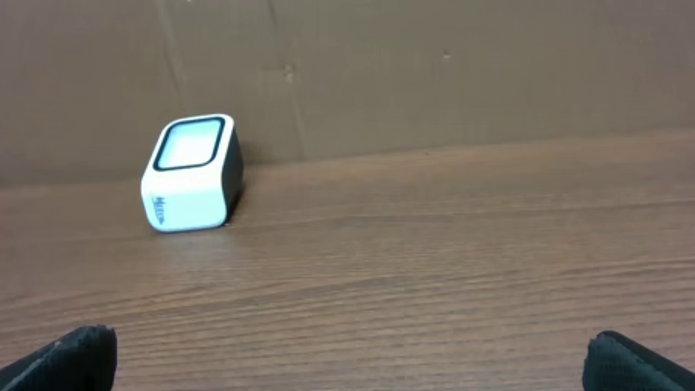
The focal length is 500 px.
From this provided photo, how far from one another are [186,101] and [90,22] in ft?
0.491

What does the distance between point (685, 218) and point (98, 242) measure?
0.578 m

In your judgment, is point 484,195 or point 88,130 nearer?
point 484,195

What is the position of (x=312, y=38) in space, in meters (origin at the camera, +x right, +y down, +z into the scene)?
(-0.041, -0.187, 0.580)

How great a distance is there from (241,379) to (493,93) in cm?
42.3

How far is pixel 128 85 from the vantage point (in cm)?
64.3

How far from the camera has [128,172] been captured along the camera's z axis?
2.322ft

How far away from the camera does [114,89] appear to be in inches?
25.54

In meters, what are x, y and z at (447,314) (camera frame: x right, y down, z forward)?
(0.073, 0.086, 0.363)

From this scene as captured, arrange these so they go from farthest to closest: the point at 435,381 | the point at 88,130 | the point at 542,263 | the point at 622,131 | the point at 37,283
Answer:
the point at 88,130
the point at 622,131
the point at 37,283
the point at 542,263
the point at 435,381

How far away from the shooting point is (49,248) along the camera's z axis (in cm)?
54.7

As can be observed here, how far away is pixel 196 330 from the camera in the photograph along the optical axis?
1.283 feet

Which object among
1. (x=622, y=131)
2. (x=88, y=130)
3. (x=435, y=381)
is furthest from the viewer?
(x=88, y=130)

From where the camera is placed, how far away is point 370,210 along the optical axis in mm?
512

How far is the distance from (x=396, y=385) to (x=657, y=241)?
25.0 cm

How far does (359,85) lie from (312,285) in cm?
28.0

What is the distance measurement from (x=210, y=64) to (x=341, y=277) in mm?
345

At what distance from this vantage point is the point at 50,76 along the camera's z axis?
65.4cm

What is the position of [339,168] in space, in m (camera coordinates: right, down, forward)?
(-0.009, -0.035, 0.616)

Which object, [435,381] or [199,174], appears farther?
[199,174]

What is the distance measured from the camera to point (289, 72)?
604mm

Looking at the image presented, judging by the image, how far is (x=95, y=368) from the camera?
0.091 m
